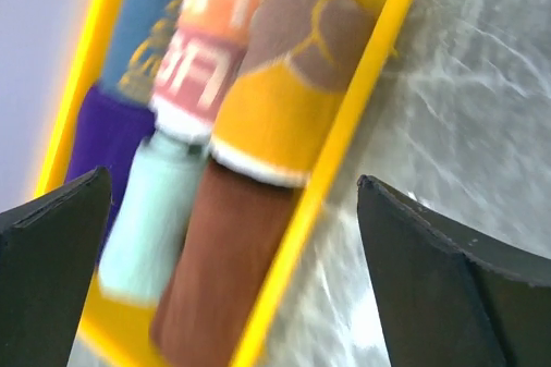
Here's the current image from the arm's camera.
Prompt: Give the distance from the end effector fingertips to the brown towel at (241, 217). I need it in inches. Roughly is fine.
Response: 6

